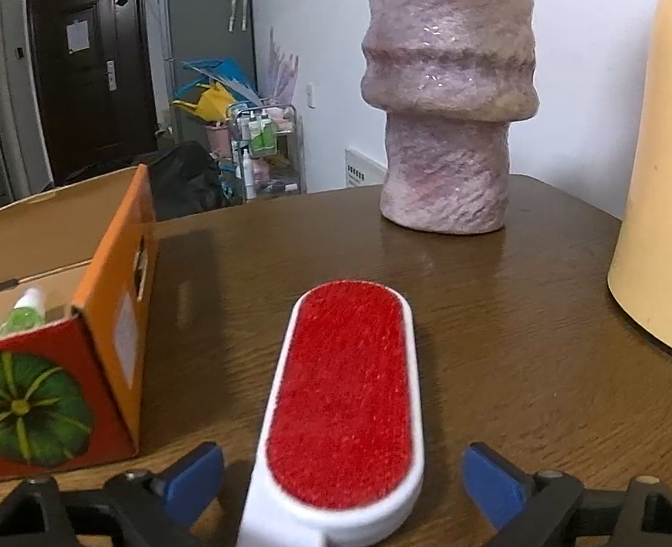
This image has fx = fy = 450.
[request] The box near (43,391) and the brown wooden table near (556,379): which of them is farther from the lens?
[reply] the brown wooden table
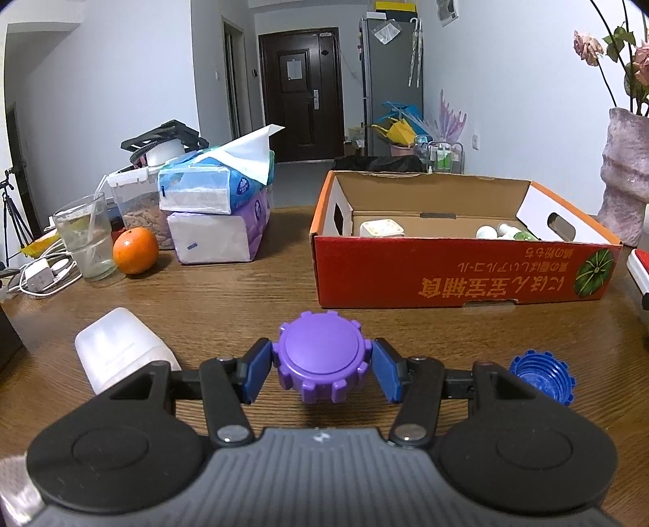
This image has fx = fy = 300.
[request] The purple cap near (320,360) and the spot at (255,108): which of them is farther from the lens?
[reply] the spot at (255,108)
